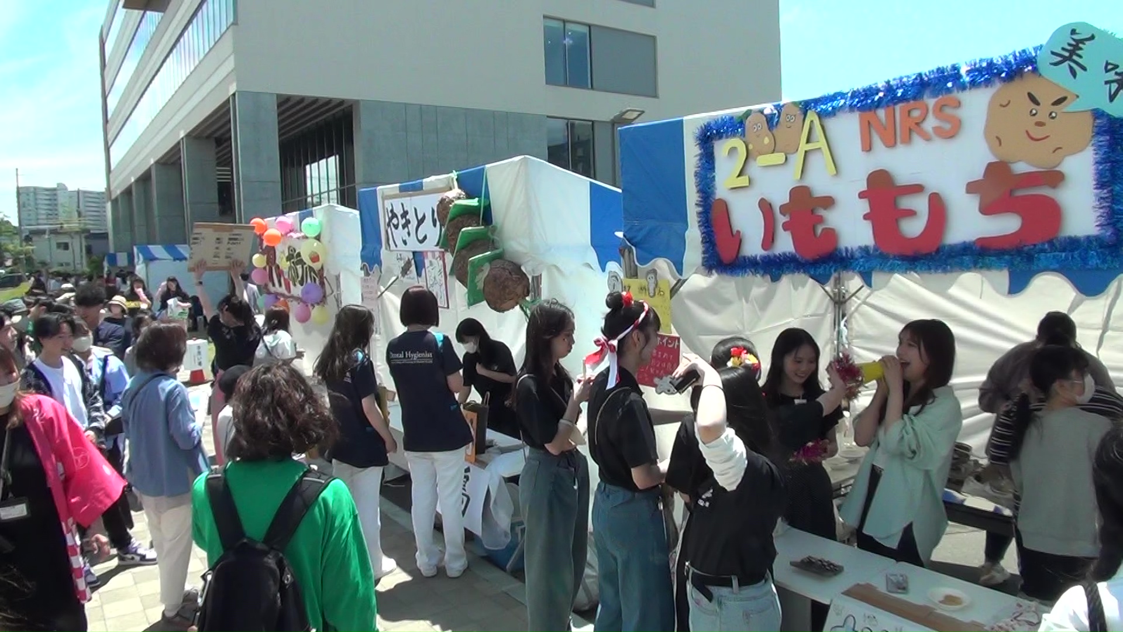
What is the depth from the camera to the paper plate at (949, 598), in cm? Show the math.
Edges: (928, 594), (970, 601)
Physical size parallel to the image plane ≈ 15.6 cm
Size in pixels = √((970 − 928)² + (601 − 594)²) = 43 px
Focal length ≈ 720 px
Distance from the camera = focal length × physical size ÷ size in pixels = 720 × 15.6 ÷ 43 = 261.2 cm
